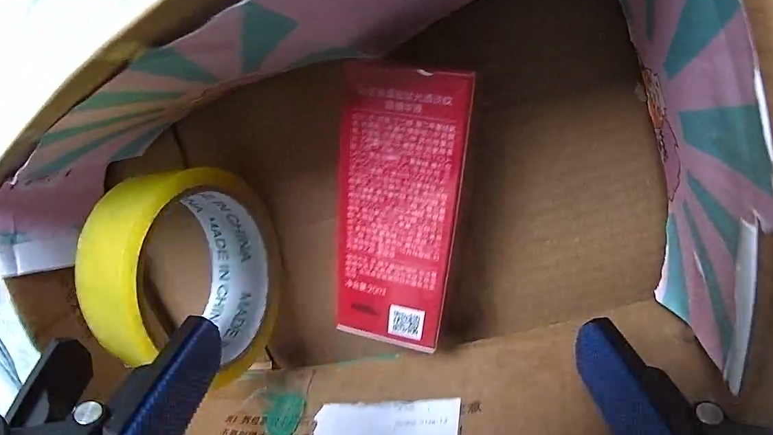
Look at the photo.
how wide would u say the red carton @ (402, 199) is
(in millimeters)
39 mm
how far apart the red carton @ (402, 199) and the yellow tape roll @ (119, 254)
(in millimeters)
97 mm
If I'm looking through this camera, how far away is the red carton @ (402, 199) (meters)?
0.131 m
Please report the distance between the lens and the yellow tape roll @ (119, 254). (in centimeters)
12.0 cm
